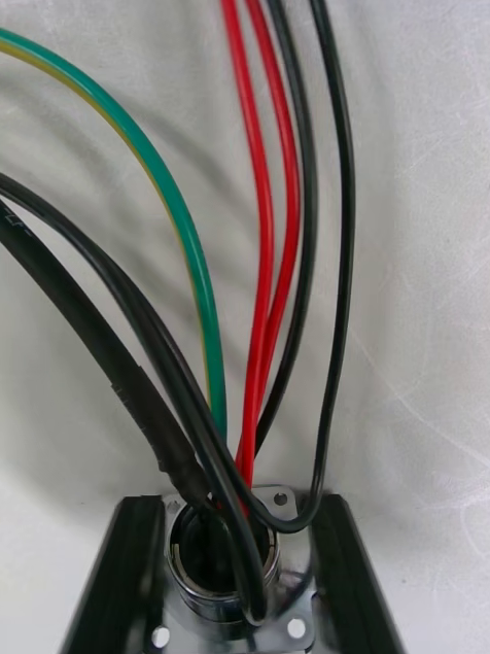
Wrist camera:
### What's the distance from my viewpoint to the round metal socket at (x=220, y=563) in mm?
About 84 mm.

### What depth would a depth sensor at the camera report for pixel (x=97, y=485) in mm?
Depth: 91 mm.

### What's the camera's distance to pixel (x=242, y=643) in mm?
Around 80 mm.

### distance from camera to pixel (x=57, y=393) in mm?
I'd say 84 mm.

### Camera-to-pixel (x=458, y=572) range in mm?
Looks like 89 mm.

### please estimate depth for pixel (x=85, y=123)
Use mm.
70 mm, roughly.

### How far off is pixel (x=368, y=374) from the round metal socket at (x=220, y=563) in mm?
Roughly 50 mm in a straight line.

### how far away is pixel (x=368, y=374) from the camera in this shot
Use mm.
Maybe 77 mm.

